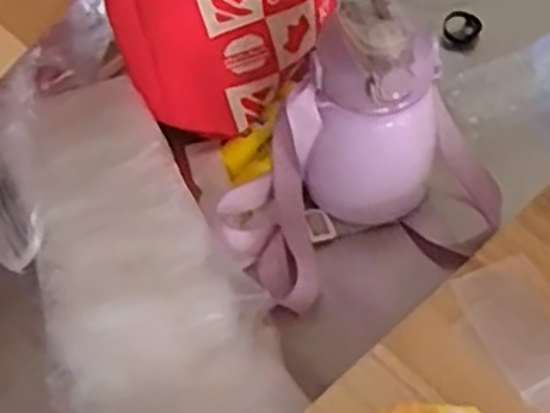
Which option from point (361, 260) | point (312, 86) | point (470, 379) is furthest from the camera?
point (361, 260)

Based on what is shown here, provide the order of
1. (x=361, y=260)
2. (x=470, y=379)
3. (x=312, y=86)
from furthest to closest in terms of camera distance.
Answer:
(x=361, y=260)
(x=312, y=86)
(x=470, y=379)

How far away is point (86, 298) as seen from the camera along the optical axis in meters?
0.61

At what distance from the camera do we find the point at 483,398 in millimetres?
553

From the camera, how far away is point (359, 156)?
0.65 metres

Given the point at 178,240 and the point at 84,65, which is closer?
the point at 178,240

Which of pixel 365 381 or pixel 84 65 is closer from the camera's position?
pixel 365 381

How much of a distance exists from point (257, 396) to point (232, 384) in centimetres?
1.9

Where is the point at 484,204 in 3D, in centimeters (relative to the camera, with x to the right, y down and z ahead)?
(18.3, -0.2, 74.4)

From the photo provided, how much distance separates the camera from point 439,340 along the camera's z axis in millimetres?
579

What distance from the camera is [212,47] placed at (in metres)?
0.69

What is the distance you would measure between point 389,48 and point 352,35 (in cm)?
2.9

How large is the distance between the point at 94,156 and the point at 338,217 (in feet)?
0.67

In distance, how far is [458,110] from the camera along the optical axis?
736 mm

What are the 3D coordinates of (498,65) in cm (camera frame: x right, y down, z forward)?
(19.4, -12.3, 73.6)

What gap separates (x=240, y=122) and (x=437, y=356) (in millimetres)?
276

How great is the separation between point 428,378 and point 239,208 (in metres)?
0.22

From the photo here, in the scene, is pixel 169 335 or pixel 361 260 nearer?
pixel 169 335

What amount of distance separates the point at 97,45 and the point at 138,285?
27.6cm

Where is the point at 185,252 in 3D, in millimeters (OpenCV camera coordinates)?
(-67, 34, 637)

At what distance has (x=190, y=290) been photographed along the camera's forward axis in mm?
612

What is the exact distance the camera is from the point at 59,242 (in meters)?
0.63

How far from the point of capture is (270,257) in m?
0.69
